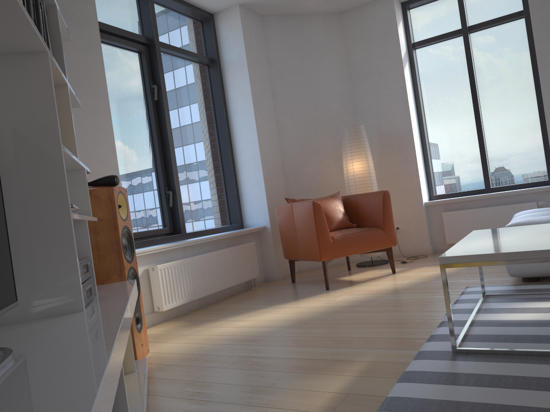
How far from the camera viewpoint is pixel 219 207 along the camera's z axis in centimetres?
513

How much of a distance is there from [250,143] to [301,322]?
2506 millimetres

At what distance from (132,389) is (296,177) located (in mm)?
3740

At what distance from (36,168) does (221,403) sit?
3.82ft

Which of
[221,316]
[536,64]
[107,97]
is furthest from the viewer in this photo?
[536,64]

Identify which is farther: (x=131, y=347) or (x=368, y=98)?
(x=368, y=98)

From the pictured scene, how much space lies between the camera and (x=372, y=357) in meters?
2.26

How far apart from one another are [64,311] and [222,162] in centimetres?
371

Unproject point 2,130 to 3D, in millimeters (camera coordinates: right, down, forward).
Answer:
(-942, -261, 1649)

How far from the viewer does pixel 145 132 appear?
4333 mm

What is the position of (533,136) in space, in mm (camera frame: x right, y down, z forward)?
(2822, -761, 5209)

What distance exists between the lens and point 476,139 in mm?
5498

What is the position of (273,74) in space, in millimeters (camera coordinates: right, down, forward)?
(-22, -1522, 5496)

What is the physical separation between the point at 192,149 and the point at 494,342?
3.47 m

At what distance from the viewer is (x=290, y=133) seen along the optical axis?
5.52 meters

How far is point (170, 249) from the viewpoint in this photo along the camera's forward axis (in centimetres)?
396

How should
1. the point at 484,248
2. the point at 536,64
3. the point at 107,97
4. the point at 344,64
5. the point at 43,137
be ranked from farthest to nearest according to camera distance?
the point at 344,64 > the point at 536,64 > the point at 107,97 > the point at 484,248 > the point at 43,137

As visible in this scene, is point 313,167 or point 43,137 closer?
point 43,137

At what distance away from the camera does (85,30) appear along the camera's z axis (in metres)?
3.31

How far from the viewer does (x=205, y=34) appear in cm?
528

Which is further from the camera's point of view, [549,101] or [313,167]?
[313,167]

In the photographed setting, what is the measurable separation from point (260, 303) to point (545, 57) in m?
3.69

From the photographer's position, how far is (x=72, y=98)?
2304 mm
